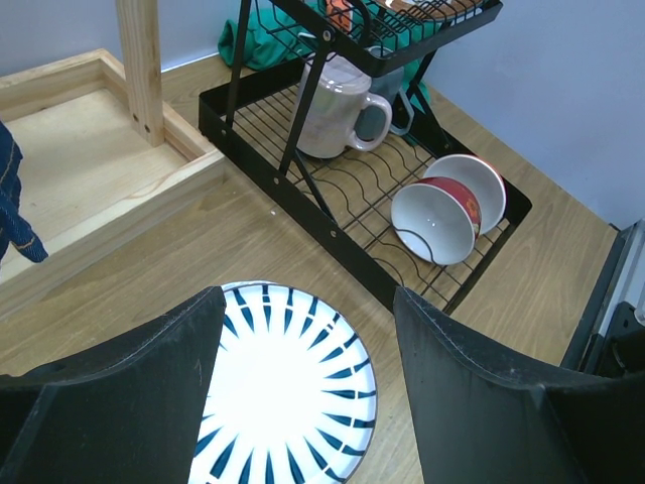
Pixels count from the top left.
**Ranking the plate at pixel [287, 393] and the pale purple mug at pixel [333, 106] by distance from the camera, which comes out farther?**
pale purple mug

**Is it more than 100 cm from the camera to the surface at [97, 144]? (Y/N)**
N.

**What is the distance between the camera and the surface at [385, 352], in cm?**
45.8

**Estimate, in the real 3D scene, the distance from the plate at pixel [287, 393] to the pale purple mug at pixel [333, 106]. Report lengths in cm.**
33.8

